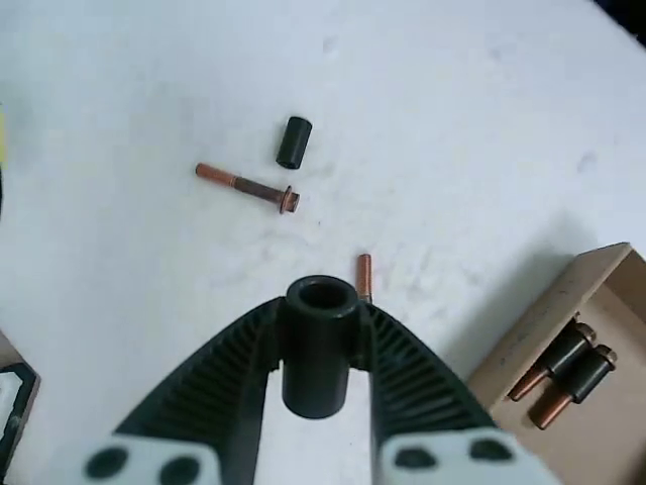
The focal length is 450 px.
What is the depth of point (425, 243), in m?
0.34
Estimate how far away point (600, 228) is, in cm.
35.4
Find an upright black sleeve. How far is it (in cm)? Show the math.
Location: (318, 359)
Opposite edges: (324, 276), (324, 417)
Size in the image = 417 - 276 = 141 px
Actual size ≈ 4.1 cm
Distance = focal length · actual size / size in the image = 450 · 4.1 / 141 = 13.1 cm
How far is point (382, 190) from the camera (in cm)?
33.9
